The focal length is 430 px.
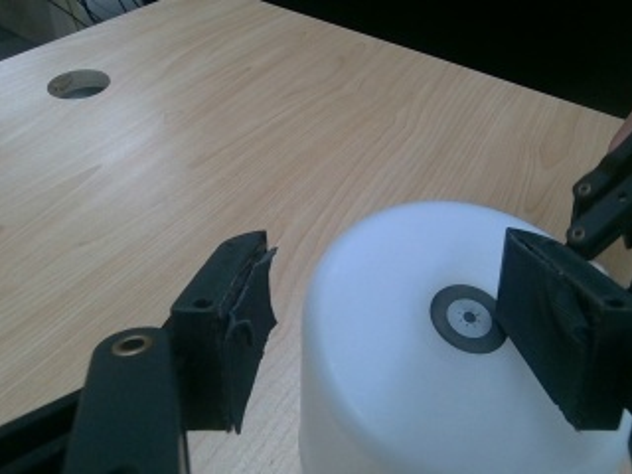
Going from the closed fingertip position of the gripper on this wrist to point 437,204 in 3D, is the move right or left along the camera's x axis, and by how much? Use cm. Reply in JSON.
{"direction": "right", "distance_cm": 2.1}

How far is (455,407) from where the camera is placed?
3.52 inches

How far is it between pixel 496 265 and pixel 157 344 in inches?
3.49

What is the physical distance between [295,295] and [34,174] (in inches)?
8.11

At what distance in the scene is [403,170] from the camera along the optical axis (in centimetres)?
32.4

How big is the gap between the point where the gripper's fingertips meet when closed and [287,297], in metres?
0.140

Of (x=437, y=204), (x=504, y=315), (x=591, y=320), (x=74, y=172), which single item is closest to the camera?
(x=591, y=320)

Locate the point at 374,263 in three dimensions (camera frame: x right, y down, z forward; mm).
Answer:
(16, 7, 114)

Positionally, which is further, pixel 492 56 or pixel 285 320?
pixel 492 56

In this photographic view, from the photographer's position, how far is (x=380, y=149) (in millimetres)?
339

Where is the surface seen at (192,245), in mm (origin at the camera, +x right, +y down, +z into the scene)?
(-75, 5, 269)

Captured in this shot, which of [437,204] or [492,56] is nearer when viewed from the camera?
[437,204]

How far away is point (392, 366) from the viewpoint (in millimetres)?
96

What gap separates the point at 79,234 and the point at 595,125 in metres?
0.426

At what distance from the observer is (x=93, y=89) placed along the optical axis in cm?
37.8

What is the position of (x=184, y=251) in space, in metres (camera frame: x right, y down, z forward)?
(-0.079, 0.009, 0.266)

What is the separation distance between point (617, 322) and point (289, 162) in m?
0.279

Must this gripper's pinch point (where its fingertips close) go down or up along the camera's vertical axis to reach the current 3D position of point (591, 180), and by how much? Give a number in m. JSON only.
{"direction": "up", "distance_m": 0.033}

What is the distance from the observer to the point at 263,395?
209 millimetres

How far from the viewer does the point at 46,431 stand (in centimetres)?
6.3

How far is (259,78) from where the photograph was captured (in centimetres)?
40.3

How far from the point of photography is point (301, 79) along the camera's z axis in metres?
0.403

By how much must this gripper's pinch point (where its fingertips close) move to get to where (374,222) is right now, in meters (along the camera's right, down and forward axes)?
(0.001, -0.012, 0.010)

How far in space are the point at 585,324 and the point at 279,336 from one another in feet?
0.590

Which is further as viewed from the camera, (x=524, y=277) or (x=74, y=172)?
(x=74, y=172)

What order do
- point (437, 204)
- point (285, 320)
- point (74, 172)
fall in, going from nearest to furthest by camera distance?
point (437, 204) → point (285, 320) → point (74, 172)
